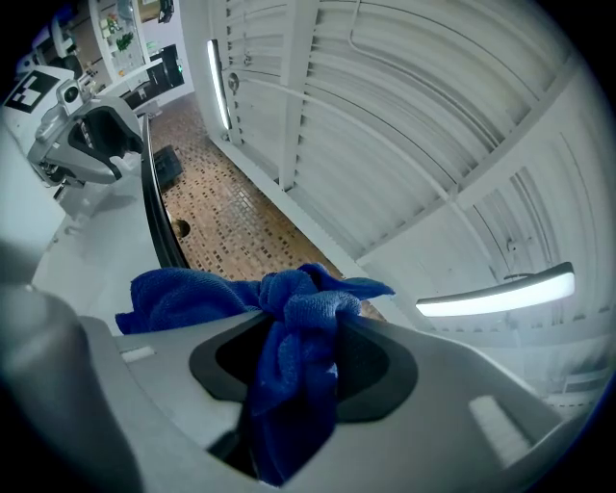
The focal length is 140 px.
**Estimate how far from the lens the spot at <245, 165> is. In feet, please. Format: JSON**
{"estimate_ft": 7.3}

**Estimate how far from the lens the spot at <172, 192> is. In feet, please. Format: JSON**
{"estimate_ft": 6.4}

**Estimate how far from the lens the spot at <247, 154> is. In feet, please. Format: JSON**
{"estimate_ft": 7.5}

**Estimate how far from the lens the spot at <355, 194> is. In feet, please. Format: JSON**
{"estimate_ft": 4.9}

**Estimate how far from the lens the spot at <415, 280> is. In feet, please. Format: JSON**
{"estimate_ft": 4.6}

